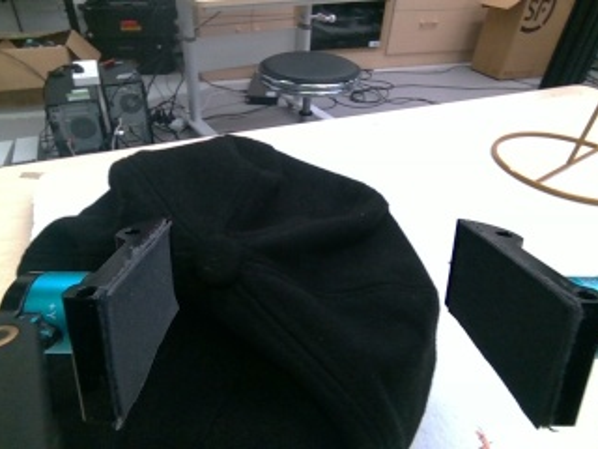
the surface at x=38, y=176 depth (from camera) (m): 0.40
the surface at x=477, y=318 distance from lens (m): 0.09
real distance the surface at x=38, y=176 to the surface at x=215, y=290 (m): 0.35
